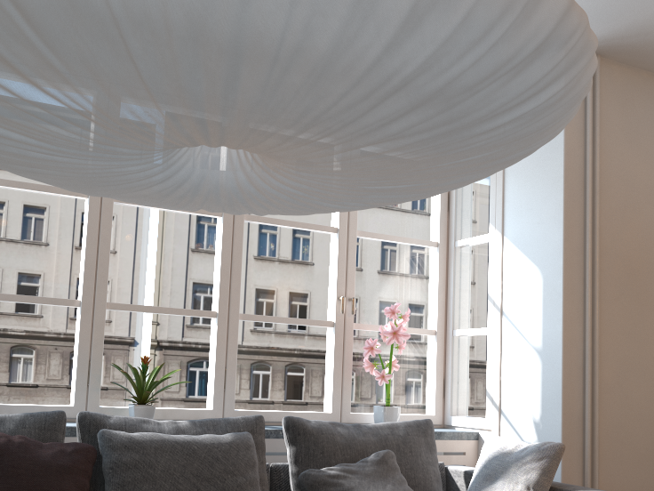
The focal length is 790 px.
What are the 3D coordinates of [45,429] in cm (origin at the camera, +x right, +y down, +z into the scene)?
(-109, 71, 299)

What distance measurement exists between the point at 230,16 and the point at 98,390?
2.98 metres

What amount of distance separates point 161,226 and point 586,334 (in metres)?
52.5

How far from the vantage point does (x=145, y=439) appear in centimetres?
304

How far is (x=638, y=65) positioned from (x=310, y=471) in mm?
2760

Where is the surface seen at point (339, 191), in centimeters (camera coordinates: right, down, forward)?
(3, -12, 171)

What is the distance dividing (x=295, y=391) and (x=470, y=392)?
38.2ft

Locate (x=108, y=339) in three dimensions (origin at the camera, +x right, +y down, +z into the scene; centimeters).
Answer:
(-1551, 666, 5526)

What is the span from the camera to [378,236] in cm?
457

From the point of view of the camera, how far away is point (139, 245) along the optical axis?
5665cm

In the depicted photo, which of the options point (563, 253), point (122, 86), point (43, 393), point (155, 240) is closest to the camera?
point (122, 86)

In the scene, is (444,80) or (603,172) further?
(603,172)

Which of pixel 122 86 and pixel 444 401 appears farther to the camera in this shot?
pixel 444 401

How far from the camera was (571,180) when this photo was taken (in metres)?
4.02

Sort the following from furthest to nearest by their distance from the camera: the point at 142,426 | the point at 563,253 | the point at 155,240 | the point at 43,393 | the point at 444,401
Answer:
1. the point at 43,393
2. the point at 155,240
3. the point at 444,401
4. the point at 563,253
5. the point at 142,426

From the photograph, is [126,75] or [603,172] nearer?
[126,75]

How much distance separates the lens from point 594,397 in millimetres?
3863

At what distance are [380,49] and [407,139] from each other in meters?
0.29

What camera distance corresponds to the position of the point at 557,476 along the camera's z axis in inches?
148

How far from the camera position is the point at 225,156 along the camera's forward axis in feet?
5.60

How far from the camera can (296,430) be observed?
3500 mm

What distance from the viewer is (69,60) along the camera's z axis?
1.15 metres

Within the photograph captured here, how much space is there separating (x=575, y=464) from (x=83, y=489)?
91.3 inches
